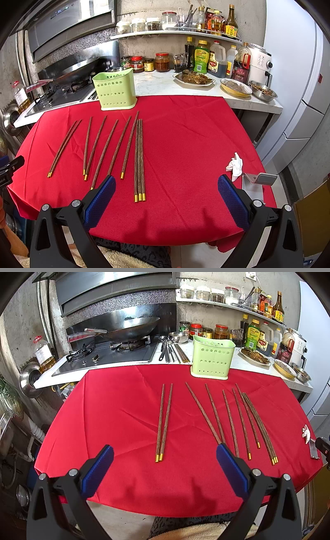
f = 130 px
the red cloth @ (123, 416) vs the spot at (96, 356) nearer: The red cloth @ (123, 416).
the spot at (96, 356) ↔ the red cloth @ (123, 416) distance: 18.3 inches.
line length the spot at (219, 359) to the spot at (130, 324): 25.3 inches.
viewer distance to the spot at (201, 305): 23.1 inches.
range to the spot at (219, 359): 14.5 inches.
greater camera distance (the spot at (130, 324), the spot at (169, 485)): The spot at (130, 324).
